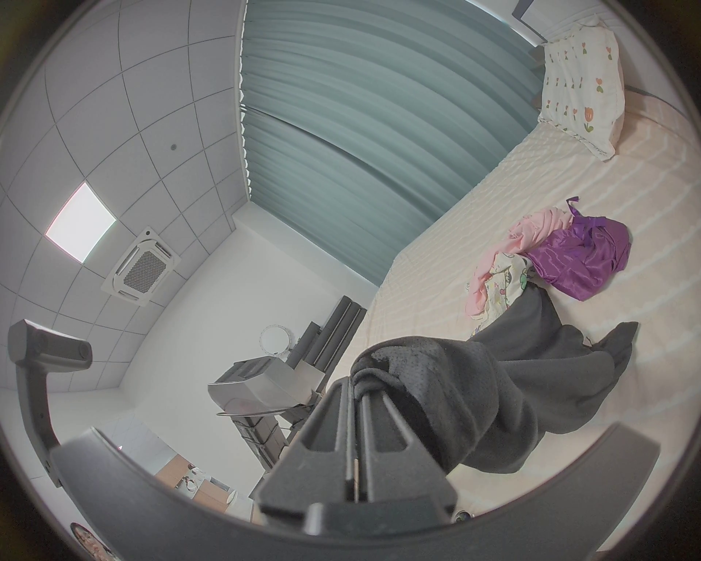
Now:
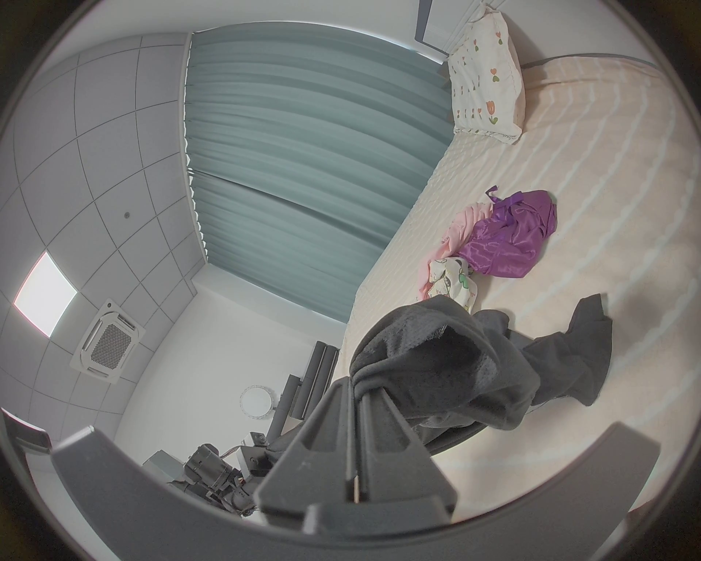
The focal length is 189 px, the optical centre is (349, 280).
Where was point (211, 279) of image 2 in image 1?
[251, 217]
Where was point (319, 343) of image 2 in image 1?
[345, 298]
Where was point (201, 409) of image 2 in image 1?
[222, 338]
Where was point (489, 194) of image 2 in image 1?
[568, 203]
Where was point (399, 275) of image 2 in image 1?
[448, 253]
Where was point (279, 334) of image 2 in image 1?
[309, 281]
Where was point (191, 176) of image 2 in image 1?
[243, 113]
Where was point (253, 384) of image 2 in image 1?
[275, 323]
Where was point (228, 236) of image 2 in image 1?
[274, 177]
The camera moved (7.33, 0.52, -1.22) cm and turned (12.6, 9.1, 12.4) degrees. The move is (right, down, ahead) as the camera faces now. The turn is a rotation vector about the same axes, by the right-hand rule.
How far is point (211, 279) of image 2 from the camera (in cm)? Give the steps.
Match in image 1: (251, 217)
Lens distortion: too large to triangulate
Depth by eye ≈ 280.6 cm
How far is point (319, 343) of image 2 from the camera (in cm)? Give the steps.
Match in image 1: (345, 298)
Lens distortion: small
With the camera's turn undone = (345, 298) rotated by (-12.6, -9.1, -12.4) degrees = (323, 346)
Parallax in x = 323 - 319 = 4 px, too small to triangulate
Depth by eye ≈ 289.9 cm
